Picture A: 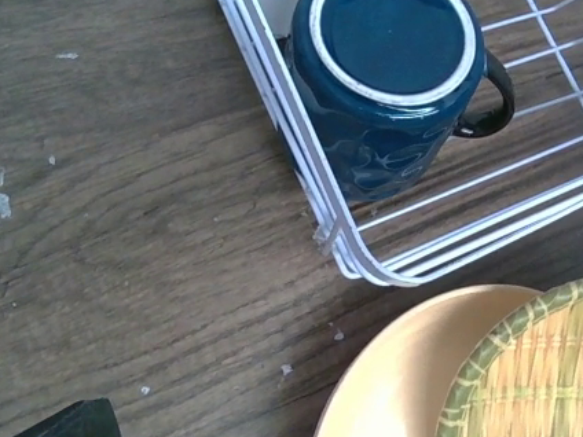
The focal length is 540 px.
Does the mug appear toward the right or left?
Right
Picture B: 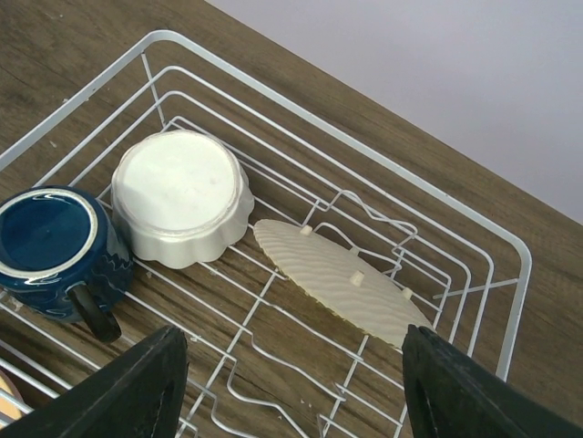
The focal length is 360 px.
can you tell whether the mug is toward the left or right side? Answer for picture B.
Left
